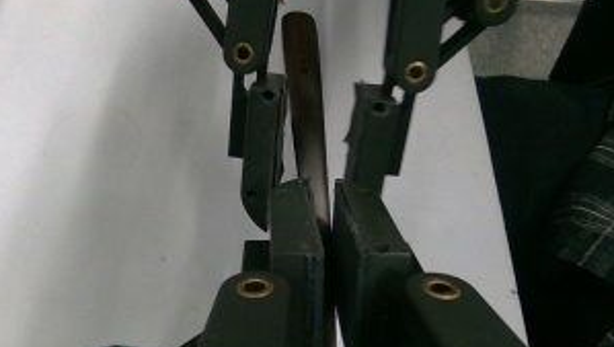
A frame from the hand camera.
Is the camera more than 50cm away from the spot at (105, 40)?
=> No
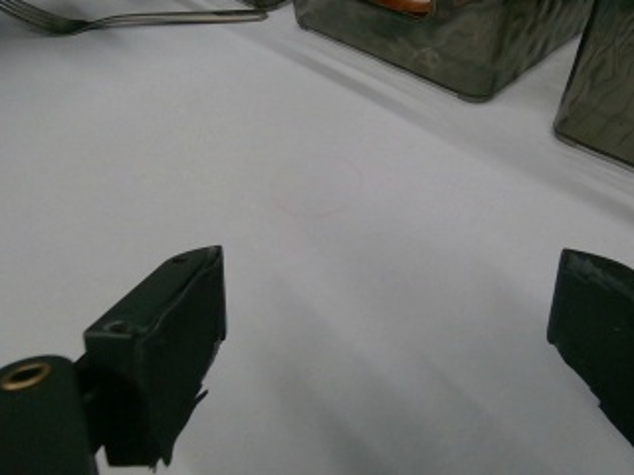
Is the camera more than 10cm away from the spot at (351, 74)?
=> Yes
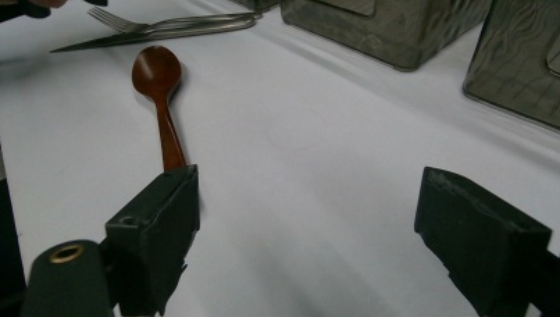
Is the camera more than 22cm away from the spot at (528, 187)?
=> No
